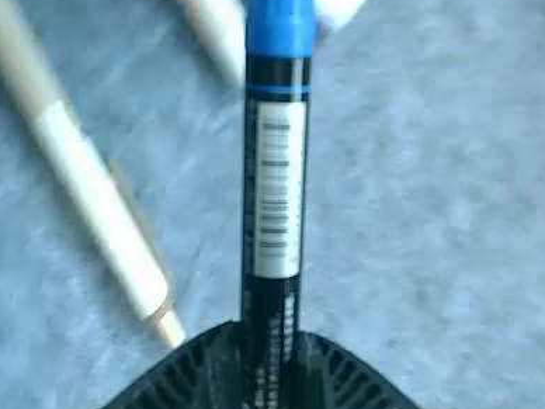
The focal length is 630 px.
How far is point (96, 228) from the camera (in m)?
0.187
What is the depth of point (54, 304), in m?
0.187
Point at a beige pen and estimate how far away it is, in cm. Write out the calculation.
Position in the image: (103, 205)
Opposite edges: (29, 127), (70, 104)
Apparent span = sqrt((70 - 29)**2 + (127 - 104)**2) = 47 px
Real span ~ 1.3 cm
Depth = focal length * real span / apparent span = 630 * 1.3 / 47 = 17.4 cm
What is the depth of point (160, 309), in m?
0.197
